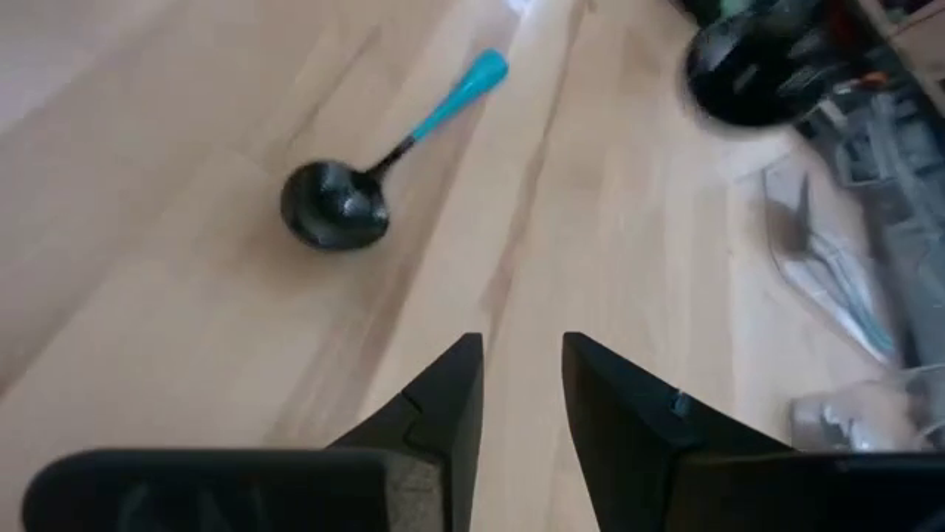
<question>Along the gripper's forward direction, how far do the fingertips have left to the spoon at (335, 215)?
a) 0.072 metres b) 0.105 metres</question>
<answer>a</answer>
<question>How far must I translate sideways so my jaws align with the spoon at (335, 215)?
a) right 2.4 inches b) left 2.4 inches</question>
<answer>b</answer>
